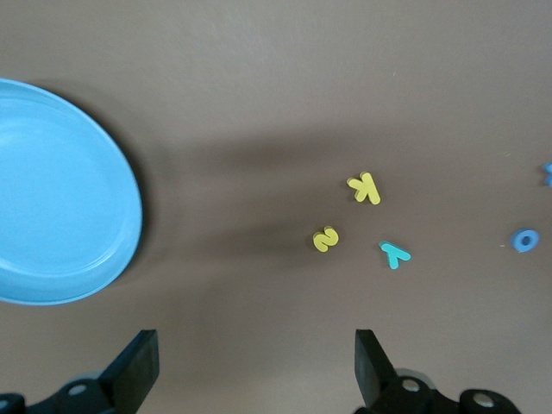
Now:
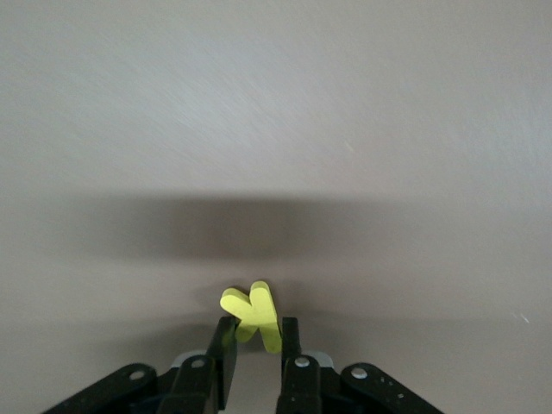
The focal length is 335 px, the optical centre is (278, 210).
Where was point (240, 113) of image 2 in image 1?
[331, 64]
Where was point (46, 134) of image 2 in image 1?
[236, 98]
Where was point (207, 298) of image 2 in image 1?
[327, 169]
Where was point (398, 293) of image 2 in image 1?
[430, 149]
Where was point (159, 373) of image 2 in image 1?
on the gripper
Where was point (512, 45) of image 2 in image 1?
out of view
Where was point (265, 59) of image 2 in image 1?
[341, 30]
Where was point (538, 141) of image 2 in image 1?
[508, 40]
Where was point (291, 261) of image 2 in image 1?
[369, 141]
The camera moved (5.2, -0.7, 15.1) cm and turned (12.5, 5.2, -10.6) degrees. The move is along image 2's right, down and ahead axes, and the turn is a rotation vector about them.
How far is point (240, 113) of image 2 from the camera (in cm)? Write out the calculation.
Same point in image 1: (331, 64)
Lens distortion: small
Without the rotation = (331, 64) rotated by (-12.5, -5.2, 10.6) degrees = (315, 154)
Parallax in x = 315 - 240 = 75 px
Pixels from centre = 315 - 278 = 37 px
Depth = (focal length · move right - pixels from centre · move ahead) / parallax = (335 · 5.2 - 37 · 15.1) / 75 = (1742 - 558.7) / 75 = 1183.3 / 75 = 15.8 cm
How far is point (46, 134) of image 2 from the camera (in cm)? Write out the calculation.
Same point in image 1: (236, 98)
Lens distortion: small
Without the rotation = (236, 98) rotated by (-12.5, -5.2, 10.6) degrees = (222, 165)
Parallax in x = 222 - 46 = 176 px
Pixels from centre = 222 - 278 = -56 px
Depth = (focal length · move right - pixels from centre · move ahead) / parallax = (335 · 5.2 - (-56) · 15.1) / 176 = (1742 - (-845.6)) / 176 = 2587.6 / 176 = 14.7 cm
